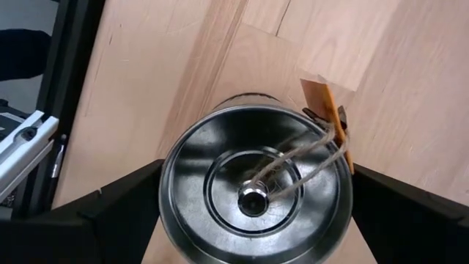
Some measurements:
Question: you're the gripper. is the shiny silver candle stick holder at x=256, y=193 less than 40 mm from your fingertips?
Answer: yes

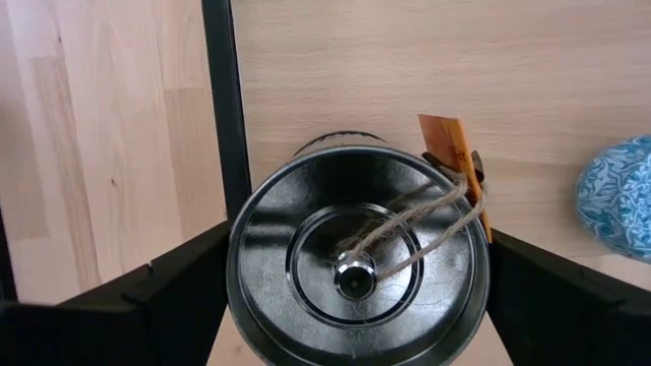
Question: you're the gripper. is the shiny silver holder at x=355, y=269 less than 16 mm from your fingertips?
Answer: no

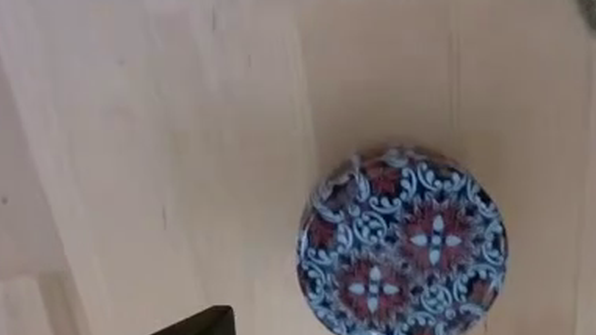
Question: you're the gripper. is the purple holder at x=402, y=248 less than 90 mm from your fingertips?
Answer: yes

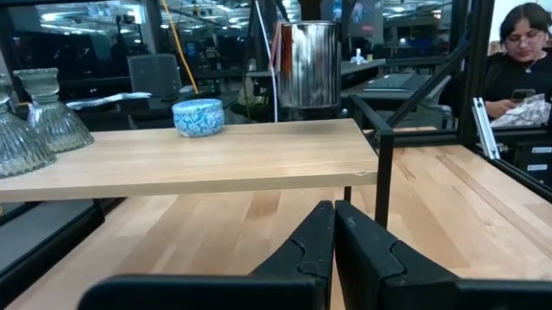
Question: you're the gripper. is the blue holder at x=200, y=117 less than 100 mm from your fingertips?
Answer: no

